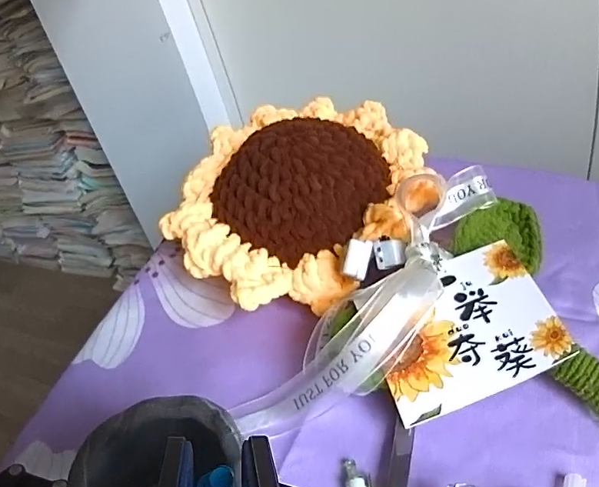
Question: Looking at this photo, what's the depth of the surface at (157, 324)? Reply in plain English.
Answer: I'd say 34.0 cm.

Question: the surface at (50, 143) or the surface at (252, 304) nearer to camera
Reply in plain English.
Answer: The surface at (252, 304) is in front.

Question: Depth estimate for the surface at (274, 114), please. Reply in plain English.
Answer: It's about 41.6 cm away.

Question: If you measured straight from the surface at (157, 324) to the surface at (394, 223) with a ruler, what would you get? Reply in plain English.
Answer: Roughly 18.6 cm.

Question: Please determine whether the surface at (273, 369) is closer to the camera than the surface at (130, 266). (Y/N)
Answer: Y

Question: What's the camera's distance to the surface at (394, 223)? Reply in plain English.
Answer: Close to 29.5 cm.

